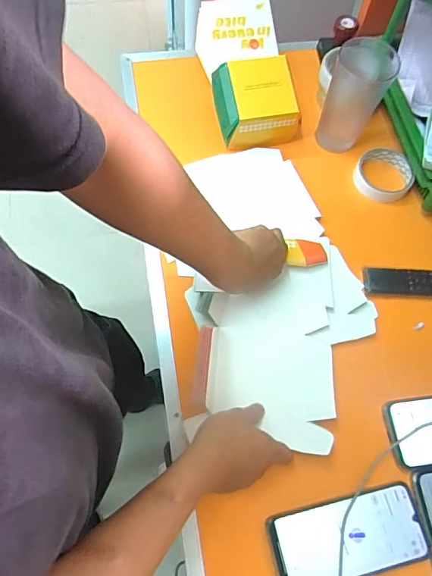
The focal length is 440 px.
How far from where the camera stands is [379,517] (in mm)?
491

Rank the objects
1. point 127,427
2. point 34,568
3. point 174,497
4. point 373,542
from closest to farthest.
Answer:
point 34,568 → point 174,497 → point 373,542 → point 127,427

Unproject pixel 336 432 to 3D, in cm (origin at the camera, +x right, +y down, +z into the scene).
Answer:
(14.3, 17.2, 52.5)

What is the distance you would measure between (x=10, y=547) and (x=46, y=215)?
1.283 m

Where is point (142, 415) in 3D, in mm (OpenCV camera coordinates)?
(-220, 380, 1311)

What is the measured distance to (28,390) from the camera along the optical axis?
21.2 centimetres

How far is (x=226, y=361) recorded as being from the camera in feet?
1.811

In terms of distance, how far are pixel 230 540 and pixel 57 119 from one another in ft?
1.531

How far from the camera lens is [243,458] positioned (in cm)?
42.7

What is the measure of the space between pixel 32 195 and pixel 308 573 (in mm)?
1266

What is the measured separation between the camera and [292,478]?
1.647 ft

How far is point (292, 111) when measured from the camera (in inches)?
24.92

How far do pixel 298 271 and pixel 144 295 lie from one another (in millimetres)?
931

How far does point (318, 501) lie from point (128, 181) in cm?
40.7

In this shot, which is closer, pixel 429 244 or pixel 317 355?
pixel 317 355

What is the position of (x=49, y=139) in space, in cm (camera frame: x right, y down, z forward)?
(-6.8, -6.1, 18.1)

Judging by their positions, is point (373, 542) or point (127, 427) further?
point (127, 427)

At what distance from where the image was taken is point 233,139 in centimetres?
66.3

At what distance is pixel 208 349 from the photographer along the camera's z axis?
53.0 centimetres

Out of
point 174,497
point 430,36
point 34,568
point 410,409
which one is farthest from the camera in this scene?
point 430,36

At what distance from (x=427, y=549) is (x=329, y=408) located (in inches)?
6.98

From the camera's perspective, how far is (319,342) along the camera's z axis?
1.838 ft

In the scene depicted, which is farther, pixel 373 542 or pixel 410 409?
pixel 410 409
